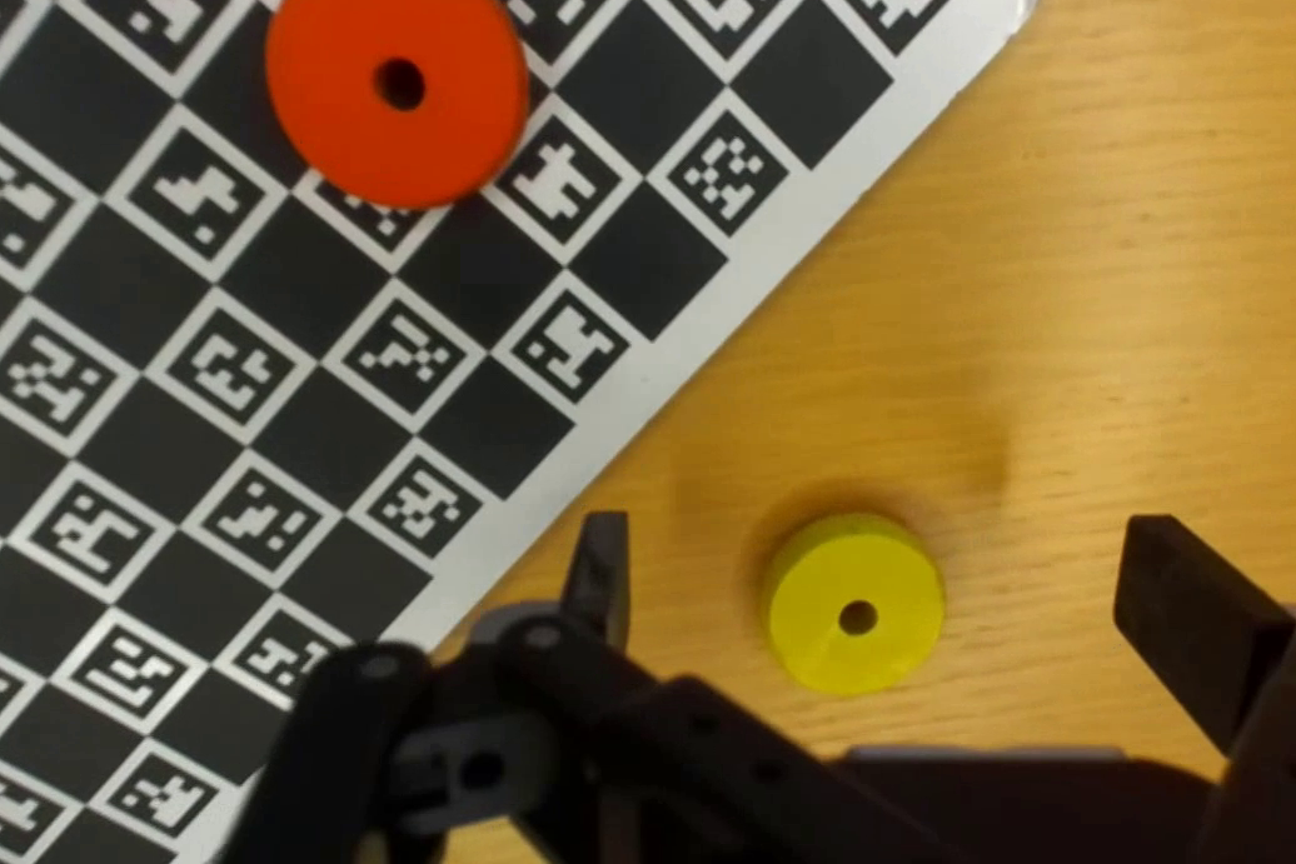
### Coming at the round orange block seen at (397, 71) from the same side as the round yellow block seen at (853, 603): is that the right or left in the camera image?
right

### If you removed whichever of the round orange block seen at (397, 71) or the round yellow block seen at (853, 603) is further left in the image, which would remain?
the round yellow block

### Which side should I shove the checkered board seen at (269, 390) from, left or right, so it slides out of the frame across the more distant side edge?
left

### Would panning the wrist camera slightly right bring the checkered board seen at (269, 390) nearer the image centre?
no

